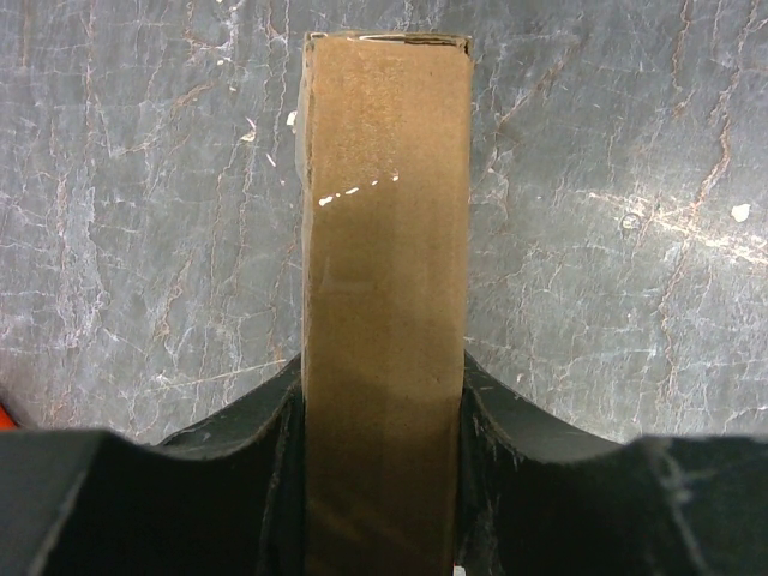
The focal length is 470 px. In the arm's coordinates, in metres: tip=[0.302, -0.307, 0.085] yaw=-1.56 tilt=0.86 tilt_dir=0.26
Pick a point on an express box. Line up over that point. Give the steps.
Express box: pixel (384, 240)
Where the gripper would land: (430, 323)
Offset right in the picture: about 0.016 m (measured in the arm's xy plane; from this camera angle, the point appears left of the landing spot)
Offset up in the picture: about 0.032 m
Picture right, in the arm's axes = (cos(yaw), sin(yaw)) = (cos(-1.56), sin(-1.56)) = (0.011, -1.000)
Picture up, in the arm's axes = (-sin(yaw), cos(yaw)) = (1.000, 0.011)
Move = offset right * picture right + offset up * picture up = 0.016 * (0.011, -1.000) + 0.032 * (1.000, 0.011) = (0.032, -0.016) m
Goal = tip + move = (0.302, -0.307) + (0.032, -0.016) = (0.334, -0.323) m
Distance to move = sqrt(0.032^2 + (-0.016)^2) = 0.036 m
Already lined up (within 0.02 m)? 0.036 >= 0.02, so no
